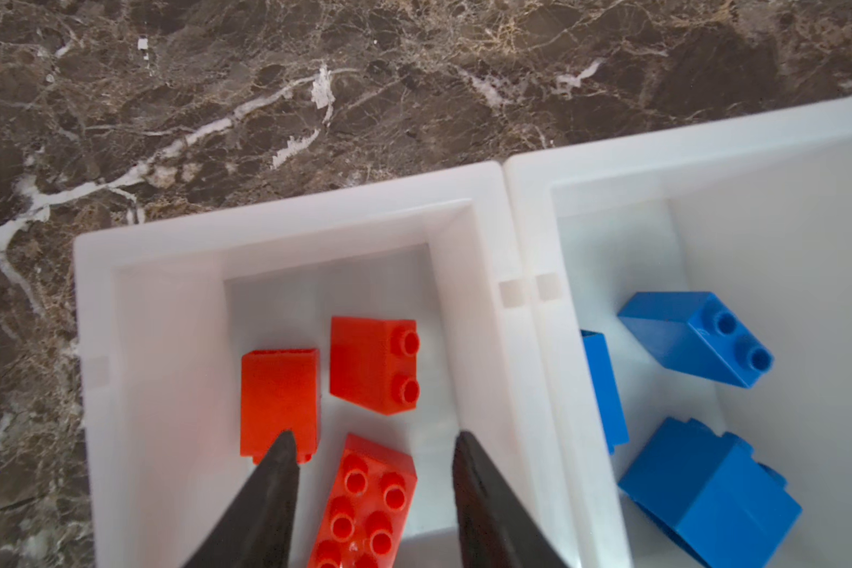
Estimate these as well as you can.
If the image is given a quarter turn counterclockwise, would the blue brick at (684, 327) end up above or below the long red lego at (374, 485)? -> above
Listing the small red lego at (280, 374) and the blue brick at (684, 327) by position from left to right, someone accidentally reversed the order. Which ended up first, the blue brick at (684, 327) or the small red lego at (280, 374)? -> the blue brick
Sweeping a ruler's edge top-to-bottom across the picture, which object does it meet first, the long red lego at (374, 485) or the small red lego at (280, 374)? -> the small red lego
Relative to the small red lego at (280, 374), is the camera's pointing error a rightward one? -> yes
